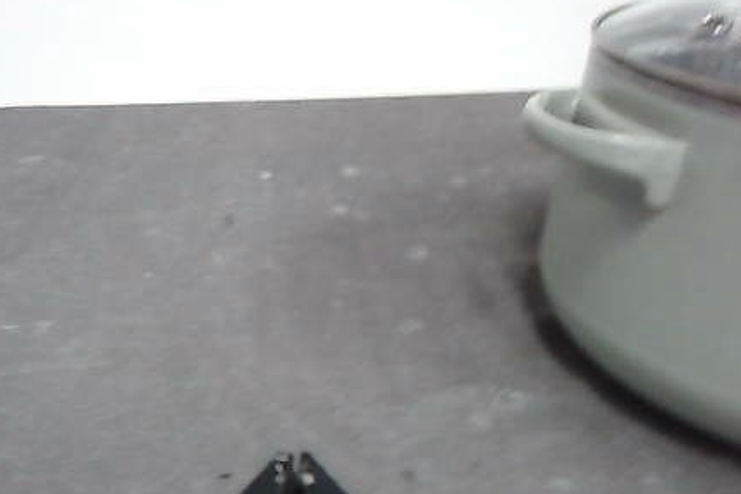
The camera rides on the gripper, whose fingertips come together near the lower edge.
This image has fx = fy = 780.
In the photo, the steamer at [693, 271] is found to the right of the gripper.
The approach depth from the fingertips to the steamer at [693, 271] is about 6in.
